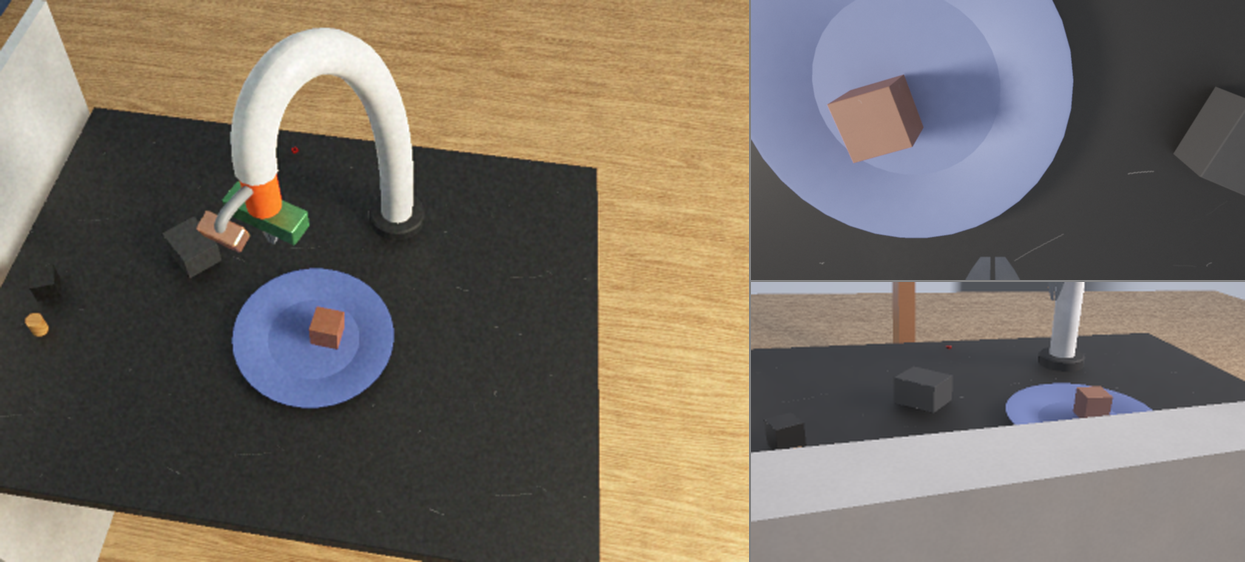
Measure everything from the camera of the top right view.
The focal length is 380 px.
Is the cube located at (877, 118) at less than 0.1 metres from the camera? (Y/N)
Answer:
N
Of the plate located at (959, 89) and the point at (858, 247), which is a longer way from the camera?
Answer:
the point at (858, 247)
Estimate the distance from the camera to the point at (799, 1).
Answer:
0.247 metres
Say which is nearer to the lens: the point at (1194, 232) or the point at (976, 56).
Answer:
the point at (976, 56)
